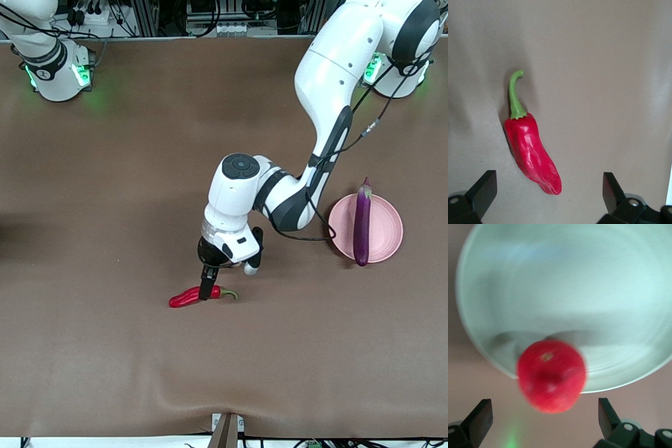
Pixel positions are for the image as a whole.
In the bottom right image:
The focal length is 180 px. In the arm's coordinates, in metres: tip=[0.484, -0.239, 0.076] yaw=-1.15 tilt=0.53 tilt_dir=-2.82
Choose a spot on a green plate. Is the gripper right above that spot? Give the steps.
Green plate: at (593, 294)
Where the gripper would land: (546, 397)
Gap right in the image ≈ 0.044 m
Gap up in the image ≈ 0.071 m
Image right, in the arm's axes = (cos(yaw), sin(yaw)) = (cos(-1.15), sin(-1.15)) = (0.408, -0.913)
Image up, in the arm's axes = (-sin(yaw), cos(yaw)) = (0.913, 0.408)
Move = gap right × image right + gap up × image up = 0.044 × (0.408, -0.913) + 0.071 × (0.913, 0.408) = (0.083, -0.011) m
New position = tip + move = (0.484, -0.239) + (0.083, -0.011) = (0.567, -0.250) m
Length of the move = √(0.083² + (-0.011)²) = 0.084 m
Lined up (within 0.02 m)? 0.084 ≥ 0.02, so no
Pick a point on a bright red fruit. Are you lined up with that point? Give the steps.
Bright red fruit: at (552, 376)
Where the gripper would land: (546, 397)
Gap right in the image ≈ 0.006 m
Gap up in the image ≈ 0.018 m
Image right, in the arm's axes = (cos(yaw), sin(yaw)) = (cos(-1.15), sin(-1.15)) = (0.408, -0.913)
Image up, in the arm's axes = (-sin(yaw), cos(yaw)) = (0.913, 0.408)
Move = gap right × image right + gap up × image up = 0.006 × (0.408, -0.913) + 0.018 × (0.913, 0.408) = (0.019, 0.002) m
New position = tip + move = (0.484, -0.239) + (0.019, 0.002) = (0.503, -0.237) m
Length of the move = √(0.019² + 0.002²) = 0.019 m
Lined up (within 0.02 m)? 0.019 < 0.02, so yes
